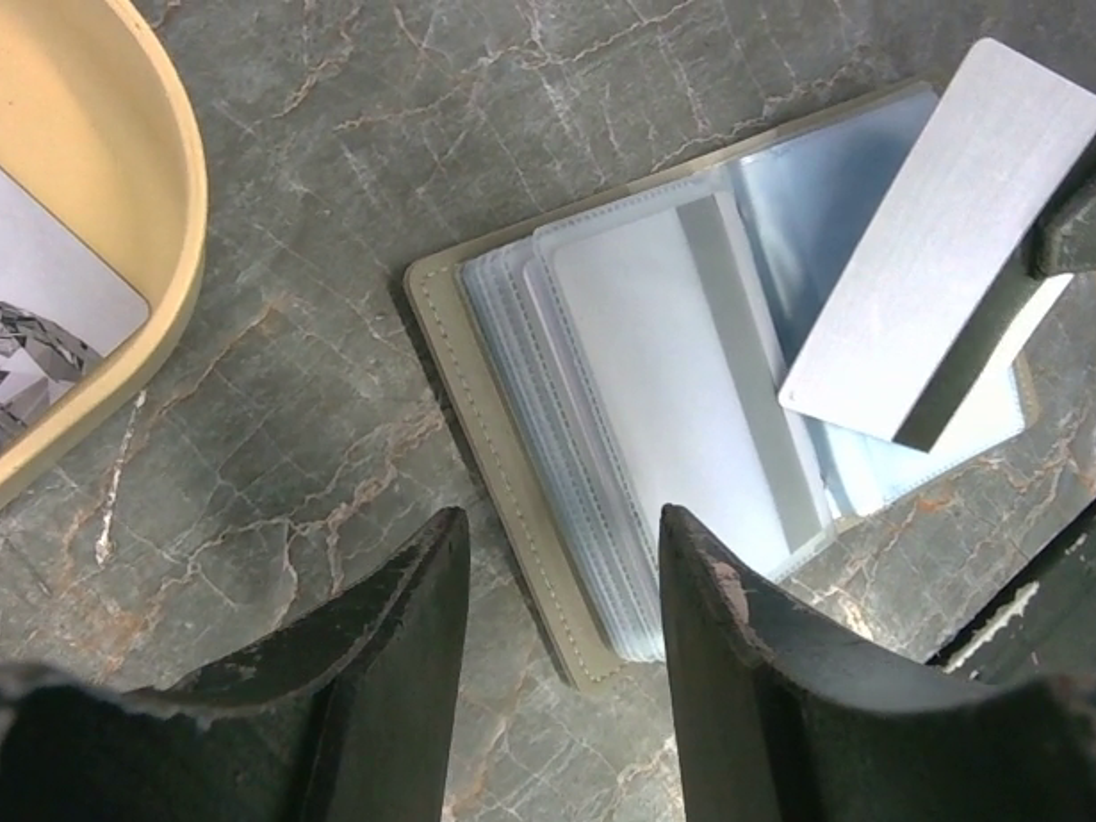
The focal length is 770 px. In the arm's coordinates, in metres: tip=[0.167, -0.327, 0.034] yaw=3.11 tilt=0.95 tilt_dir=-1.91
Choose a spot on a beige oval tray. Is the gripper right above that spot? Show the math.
Beige oval tray: at (47, 75)
Where the gripper would land: (525, 516)
Gap right in the picture: about -0.088 m
Gap up in the picture: about 0.078 m
Picture right, in the arm's axes = (cos(yaw), sin(yaw)) = (cos(3.11), sin(3.11)) = (-1.000, 0.032)
Picture up, in the arm's axes = (-sin(yaw), cos(yaw)) = (-0.032, -1.000)
Move = gap right * picture right + gap up * picture up = -0.088 * (-1.000, 0.032) + 0.078 * (-0.032, -1.000) = (0.086, -0.081) m
New position = tip + move = (0.167, -0.327) + (0.086, -0.081) = (0.253, -0.408) m
Length of the move = sqrt(0.086^2 + (-0.081)^2) = 0.118 m
Lined up (within 0.02 m)? 0.118 >= 0.02, so no
